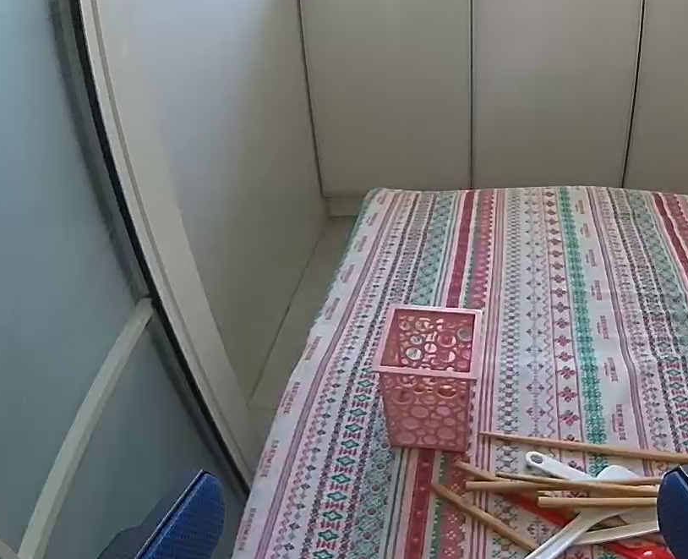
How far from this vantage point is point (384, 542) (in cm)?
36.8

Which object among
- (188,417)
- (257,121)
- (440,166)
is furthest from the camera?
(440,166)

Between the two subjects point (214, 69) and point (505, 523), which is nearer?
point (505, 523)

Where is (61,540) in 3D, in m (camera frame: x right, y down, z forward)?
(-0.209, 0.173, 0.295)

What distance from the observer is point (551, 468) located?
0.390m

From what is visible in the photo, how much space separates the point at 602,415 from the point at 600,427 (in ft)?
0.050

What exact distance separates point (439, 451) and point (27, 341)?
0.343m

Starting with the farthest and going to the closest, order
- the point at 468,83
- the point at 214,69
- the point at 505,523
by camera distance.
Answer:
1. the point at 468,83
2. the point at 214,69
3. the point at 505,523

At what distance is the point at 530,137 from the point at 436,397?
40.12 inches

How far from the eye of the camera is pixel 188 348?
0.502m

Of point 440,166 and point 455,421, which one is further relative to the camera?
point 440,166

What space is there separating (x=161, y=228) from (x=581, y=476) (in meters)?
0.426

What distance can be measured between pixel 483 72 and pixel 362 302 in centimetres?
80.4

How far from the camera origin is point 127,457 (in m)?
0.409

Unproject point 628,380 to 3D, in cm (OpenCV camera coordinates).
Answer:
(28.0, 9.9, 45.5)

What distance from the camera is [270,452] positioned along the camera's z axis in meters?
0.455

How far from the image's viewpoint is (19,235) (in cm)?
30.1

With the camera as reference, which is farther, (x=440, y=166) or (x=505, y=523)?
(x=440, y=166)

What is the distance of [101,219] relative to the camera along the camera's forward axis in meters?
0.399

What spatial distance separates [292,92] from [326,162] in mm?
266

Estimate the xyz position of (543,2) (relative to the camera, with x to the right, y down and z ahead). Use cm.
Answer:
(42.4, -65.2, 101.5)

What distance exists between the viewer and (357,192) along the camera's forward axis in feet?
4.650

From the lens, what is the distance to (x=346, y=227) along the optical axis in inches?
56.80
